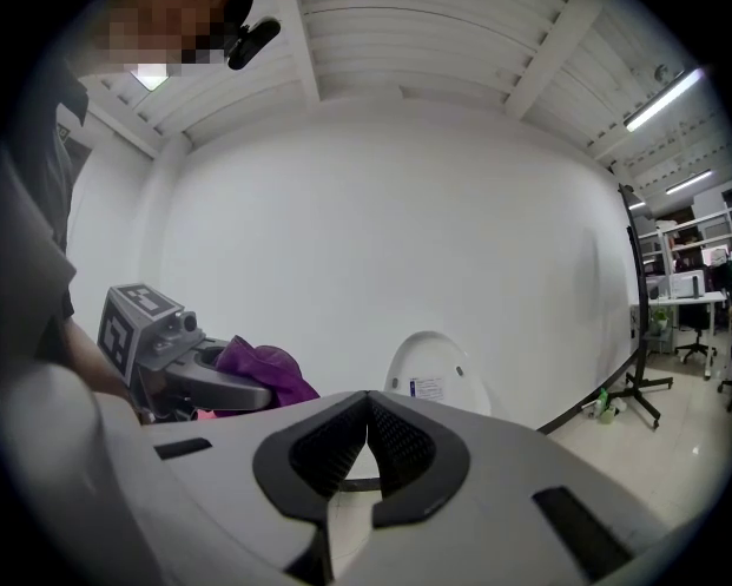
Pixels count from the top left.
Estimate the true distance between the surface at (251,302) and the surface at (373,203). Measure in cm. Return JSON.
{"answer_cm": 74.2}
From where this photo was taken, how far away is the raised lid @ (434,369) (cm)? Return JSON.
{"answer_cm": 61.3}
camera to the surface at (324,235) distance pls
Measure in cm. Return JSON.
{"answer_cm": 79.3}
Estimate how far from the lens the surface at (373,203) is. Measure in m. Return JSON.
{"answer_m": 0.830}
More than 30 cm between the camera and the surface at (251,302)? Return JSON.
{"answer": true}
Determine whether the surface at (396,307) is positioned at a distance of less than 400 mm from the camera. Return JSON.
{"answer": false}
